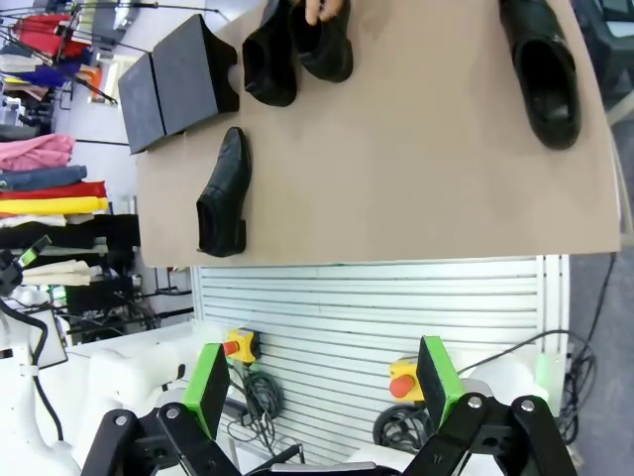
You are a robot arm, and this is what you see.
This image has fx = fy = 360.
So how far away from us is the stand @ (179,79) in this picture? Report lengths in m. About 0.734 m.
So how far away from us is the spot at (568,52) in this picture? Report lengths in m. About 0.307 m.
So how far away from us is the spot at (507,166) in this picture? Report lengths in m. About 0.438 m.
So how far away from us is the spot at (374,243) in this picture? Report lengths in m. About 0.575 m.
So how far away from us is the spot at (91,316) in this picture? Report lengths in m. About 2.928 m.
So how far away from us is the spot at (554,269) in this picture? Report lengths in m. About 0.515 m.
